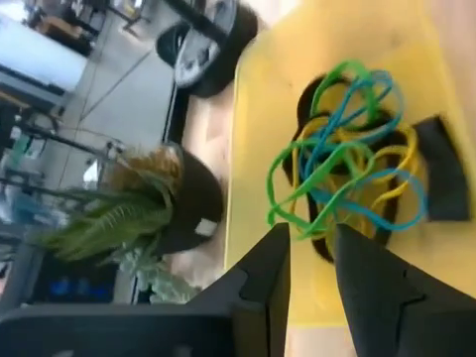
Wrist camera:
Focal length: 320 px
How far is the small potted plant at pixel (x=149, y=217) beyond where the jaws currently end, along the gripper axis?
A) 11 cm
B) 5 cm
C) 7 cm
D) 3 cm

A

How far ahead, along the approach direction, is the translucent-yellow bin at pixel (x=378, y=33) from the gripper fingers?
A) 4 cm
B) 14 cm
C) 2 cm
D) 8 cm

B

Gripper needs to face the translucent-yellow bin at pixel (x=378, y=33). What's the shift across and up/down?
A) right 5 cm and down 8 cm
B) left 5 cm and up 8 cm
C) right 5 cm and up 8 cm
D) left 5 cm and down 8 cm

C

You're trying to reach the small potted plant at pixel (x=149, y=217). Move left or right?
A) right
B) left

B

